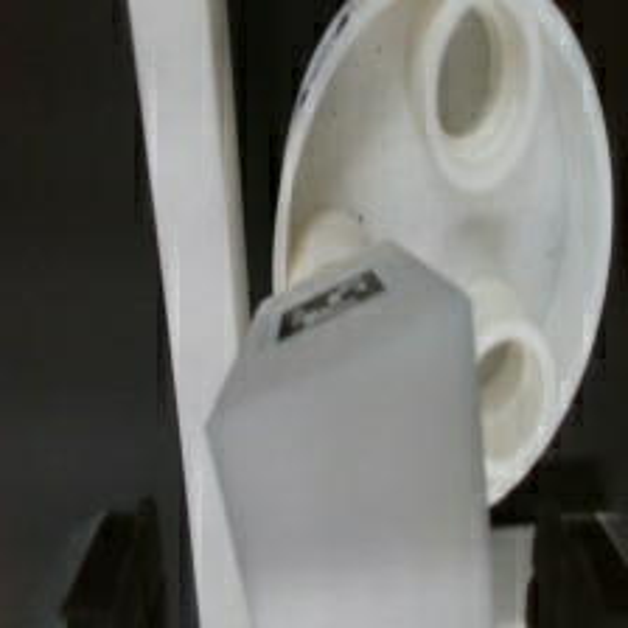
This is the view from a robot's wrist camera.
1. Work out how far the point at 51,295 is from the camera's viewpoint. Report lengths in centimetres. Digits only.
16.2
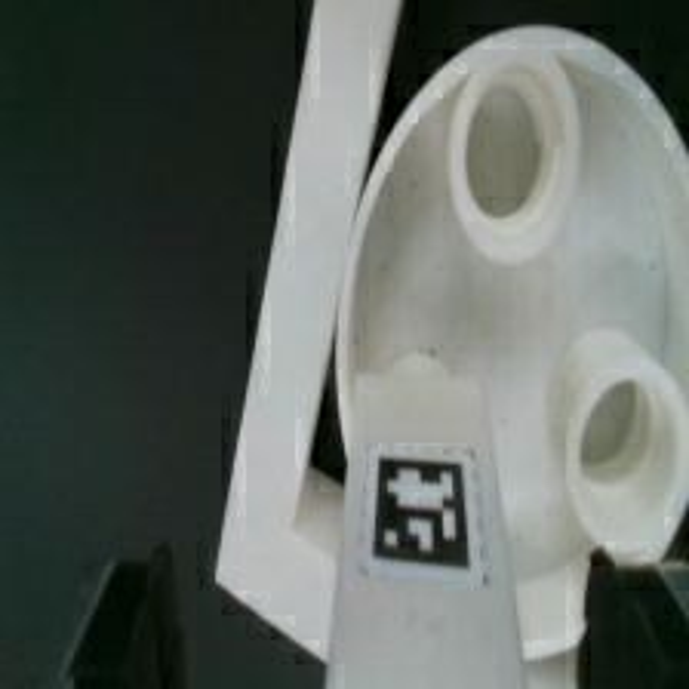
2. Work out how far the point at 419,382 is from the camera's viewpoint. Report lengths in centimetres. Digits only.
13.3
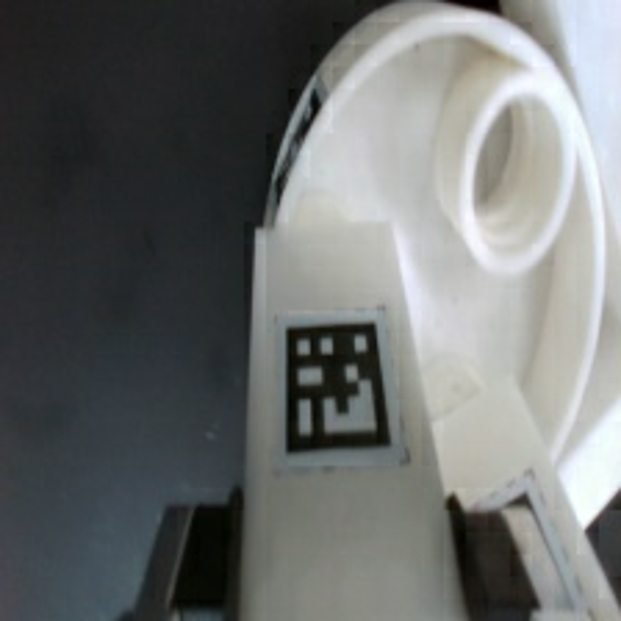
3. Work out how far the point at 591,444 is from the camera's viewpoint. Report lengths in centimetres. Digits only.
14.4
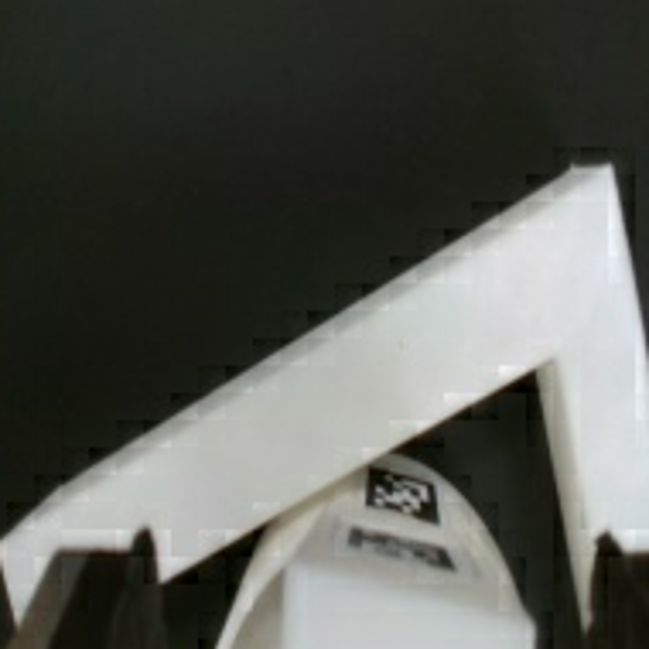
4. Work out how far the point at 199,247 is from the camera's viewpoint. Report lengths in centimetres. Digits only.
16.9
